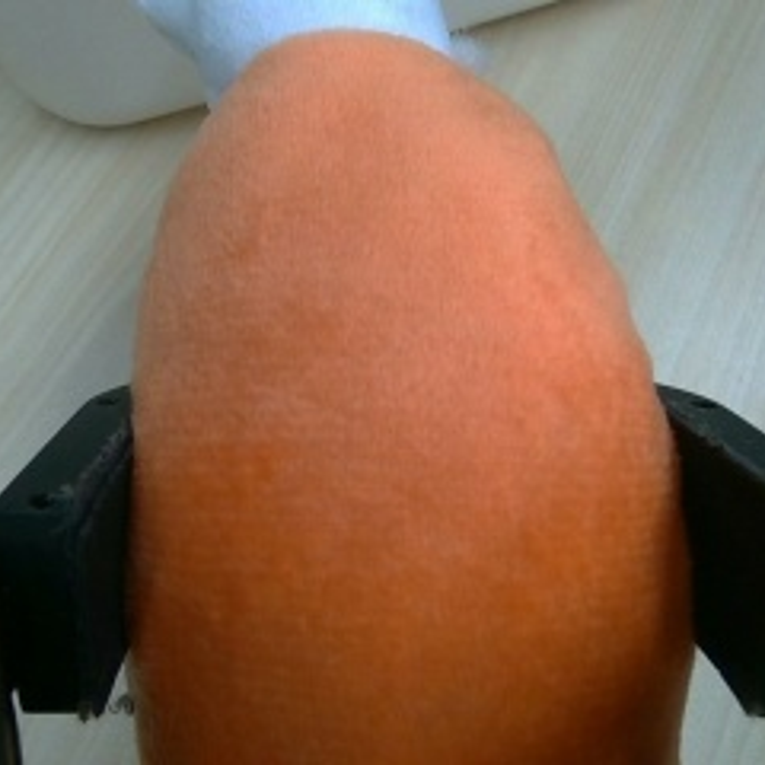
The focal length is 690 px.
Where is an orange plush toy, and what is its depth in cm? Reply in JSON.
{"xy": [412, 597], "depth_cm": 6.5}
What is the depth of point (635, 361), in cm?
7.9
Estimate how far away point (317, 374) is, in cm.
7.0
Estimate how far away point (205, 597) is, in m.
0.069
